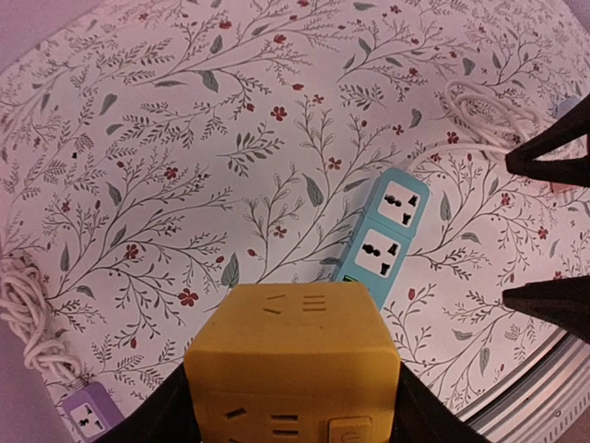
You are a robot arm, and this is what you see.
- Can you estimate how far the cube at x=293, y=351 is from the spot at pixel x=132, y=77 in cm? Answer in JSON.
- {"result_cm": 37.6}
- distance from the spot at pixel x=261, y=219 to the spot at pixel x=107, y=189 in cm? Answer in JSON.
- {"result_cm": 17.4}
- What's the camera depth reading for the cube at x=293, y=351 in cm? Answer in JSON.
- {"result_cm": 7.5}
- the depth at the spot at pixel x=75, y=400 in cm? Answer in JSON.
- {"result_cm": 23.2}
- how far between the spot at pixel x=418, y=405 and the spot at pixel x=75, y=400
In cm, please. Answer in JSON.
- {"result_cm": 33.6}
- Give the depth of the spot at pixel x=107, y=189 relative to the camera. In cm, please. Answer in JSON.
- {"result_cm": 30.0}
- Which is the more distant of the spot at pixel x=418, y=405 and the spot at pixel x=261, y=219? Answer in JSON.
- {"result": "spot at pixel x=261, y=219"}
